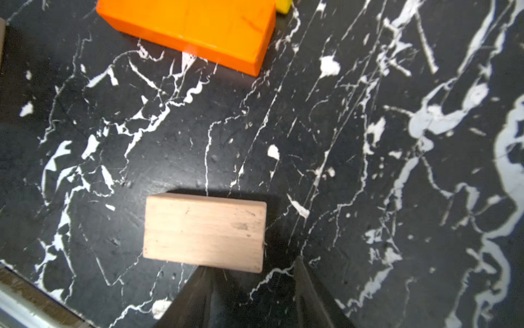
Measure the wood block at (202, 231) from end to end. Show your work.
Actual span ~ 5.3 cm
Endpoints: (144, 226), (263, 237)
Span in pixels = sqrt((263 - 144)**2 + (237 - 226)**2) = 120 px
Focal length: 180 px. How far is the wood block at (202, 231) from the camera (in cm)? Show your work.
Distance from the camera = focal length * actual span / span in pixels = 180 * 5.3 / 120 = 8.0 cm
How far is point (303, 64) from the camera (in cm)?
9.8
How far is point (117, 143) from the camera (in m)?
0.11
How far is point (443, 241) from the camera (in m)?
0.09
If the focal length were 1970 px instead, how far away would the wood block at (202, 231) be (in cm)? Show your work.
Distance from the camera = focal length * actual span / span in pixels = 1970 * 5.3 / 120 = 87.0 cm
